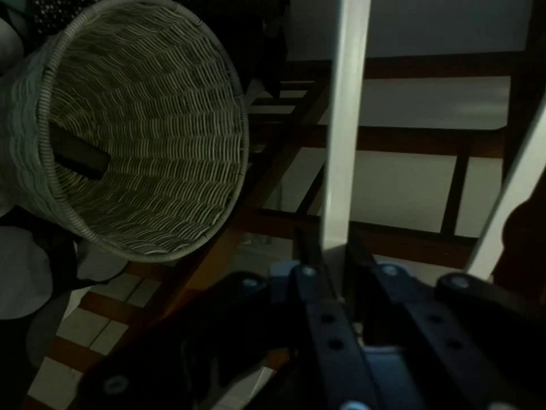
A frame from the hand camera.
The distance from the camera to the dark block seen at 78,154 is 58.2 cm.
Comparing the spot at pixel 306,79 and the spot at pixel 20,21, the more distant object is the spot at pixel 306,79.
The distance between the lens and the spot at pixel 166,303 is 71.5 cm.
